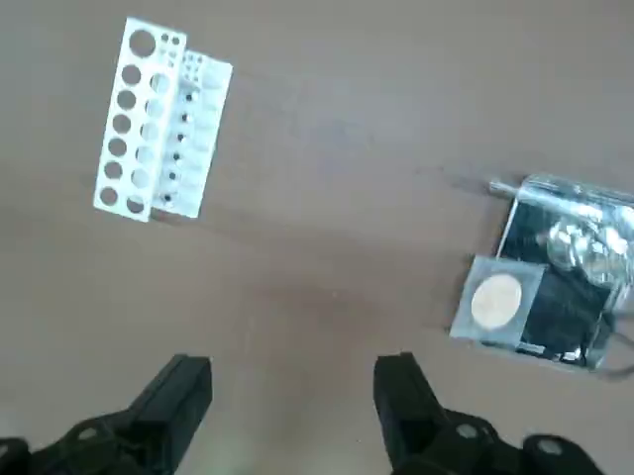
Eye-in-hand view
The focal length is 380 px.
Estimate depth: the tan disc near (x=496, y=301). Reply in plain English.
The camera is 55.3 centimeters from the tan disc near (x=496, y=301).

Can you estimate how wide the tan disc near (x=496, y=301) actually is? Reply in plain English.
Approximately 8.3 centimeters.

